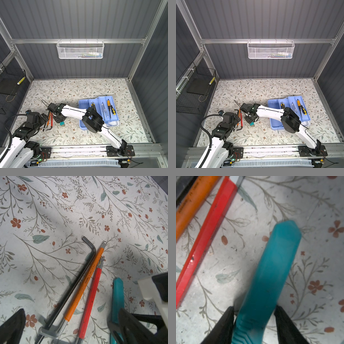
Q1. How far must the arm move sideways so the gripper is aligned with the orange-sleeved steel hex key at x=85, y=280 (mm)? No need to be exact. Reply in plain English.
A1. Seen from the wrist camera, the orange-sleeved steel hex key at x=85, y=280 is offset from the fingertips by 30 mm right.

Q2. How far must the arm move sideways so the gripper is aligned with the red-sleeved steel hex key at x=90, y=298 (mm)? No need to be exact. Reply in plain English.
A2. Seen from the wrist camera, the red-sleeved steel hex key at x=90, y=298 is offset from the fingertips by 40 mm right.

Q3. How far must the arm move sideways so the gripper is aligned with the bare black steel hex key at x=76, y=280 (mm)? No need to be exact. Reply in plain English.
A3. Seen from the wrist camera, the bare black steel hex key at x=76, y=280 is offset from the fingertips by 12 mm right.

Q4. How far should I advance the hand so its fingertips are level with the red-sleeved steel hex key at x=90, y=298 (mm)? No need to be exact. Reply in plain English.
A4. Moving straight along its axis, the tool tip reaches the level of the red-sleeved steel hex key at x=90, y=298 after 75 mm.

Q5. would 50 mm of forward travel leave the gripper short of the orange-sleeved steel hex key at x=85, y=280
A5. Yep

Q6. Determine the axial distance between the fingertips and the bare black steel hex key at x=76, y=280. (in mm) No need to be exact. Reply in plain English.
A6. Moving straight along its axis, the tool tip reaches the level of the bare black steel hex key at x=76, y=280 after 89 mm.

